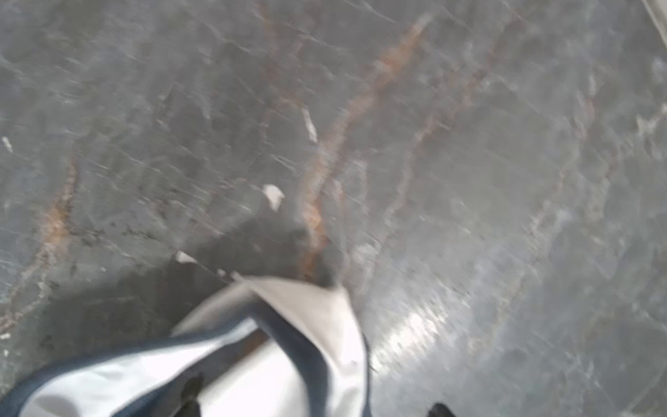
> Measure point x=189, y=240 to point x=363, y=137, straight line.
A: 89 millimeters
B: 186 millimeters
A
> I'm wondering how far point x=355, y=31 is from point x=548, y=116.
A: 461 millimeters
B: 212 millimeters
C: 1001 millimeters
D: 97 millimeters
D
> distance camera point x=363, y=137
A: 75 millimeters
B: 163 millimeters
B
> What's the range from the camera to point x=363, y=183?
A: 165 millimeters
B: 106 millimeters
C: 257 millimeters
D: 68 millimeters
A
> Estimate how far from the lens point x=189, y=240 is.
A: 272 millimeters
B: 470 millimeters
C: 92 millimeters
D: 158 millimeters
D
> Distance, point x=157, y=143 to point x=74, y=71?
A: 42 millimeters
B: 21 millimeters
A
> Say whether point x=355, y=31 is located less than 270 millimeters from the camera that shot this.
A: No
B: Yes
B
